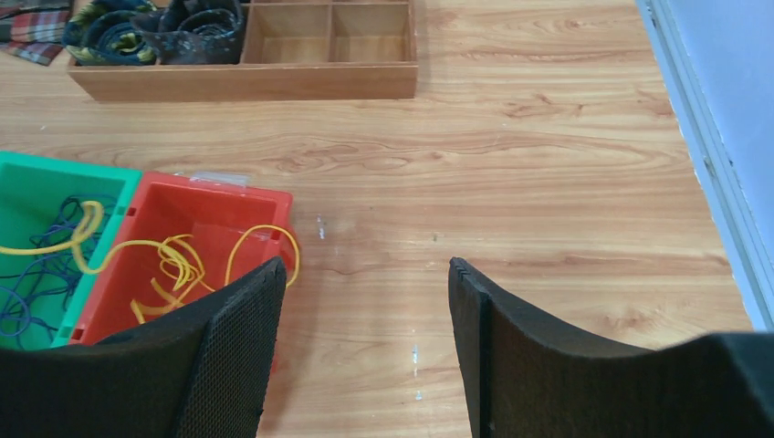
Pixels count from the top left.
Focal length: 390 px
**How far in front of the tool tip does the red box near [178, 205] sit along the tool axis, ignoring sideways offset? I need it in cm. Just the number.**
13.7

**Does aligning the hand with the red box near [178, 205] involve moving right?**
No.

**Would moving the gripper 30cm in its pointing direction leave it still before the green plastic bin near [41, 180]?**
No.

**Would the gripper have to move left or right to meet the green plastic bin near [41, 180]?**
left

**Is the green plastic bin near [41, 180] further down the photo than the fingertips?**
No.

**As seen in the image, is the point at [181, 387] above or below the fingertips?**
Below.

